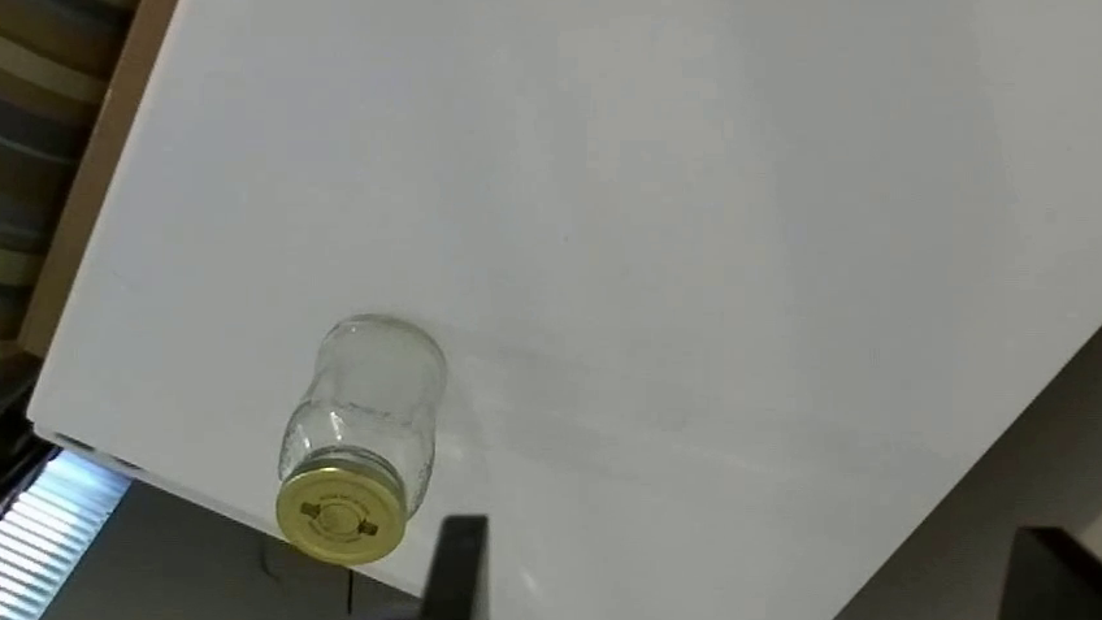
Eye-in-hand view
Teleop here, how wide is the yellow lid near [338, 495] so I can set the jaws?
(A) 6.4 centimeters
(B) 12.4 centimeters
A
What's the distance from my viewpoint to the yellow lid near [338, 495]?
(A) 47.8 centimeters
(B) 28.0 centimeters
A
